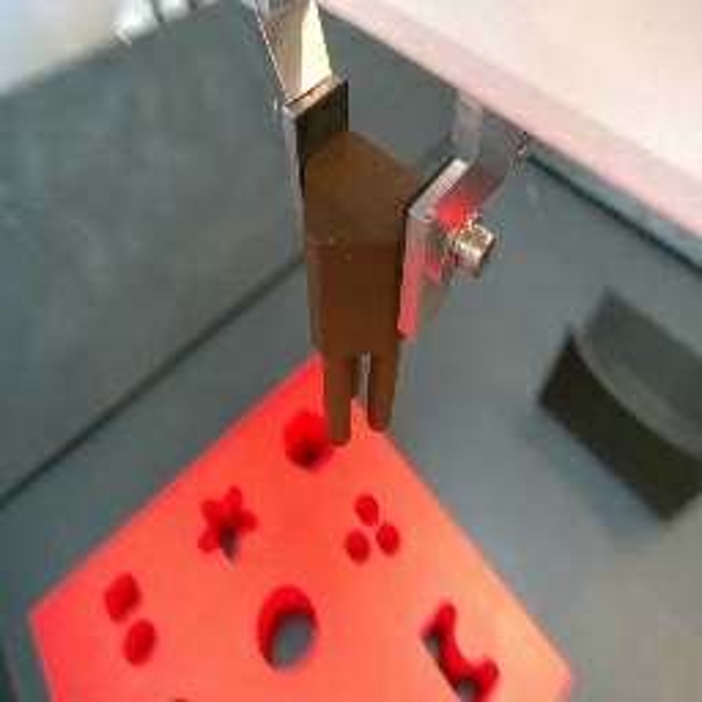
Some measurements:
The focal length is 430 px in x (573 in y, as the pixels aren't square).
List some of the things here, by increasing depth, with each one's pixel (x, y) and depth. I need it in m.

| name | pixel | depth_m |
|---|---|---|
| red board with holes | [283, 563] | 0.270 |
| black curved block | [629, 390] | 0.381 |

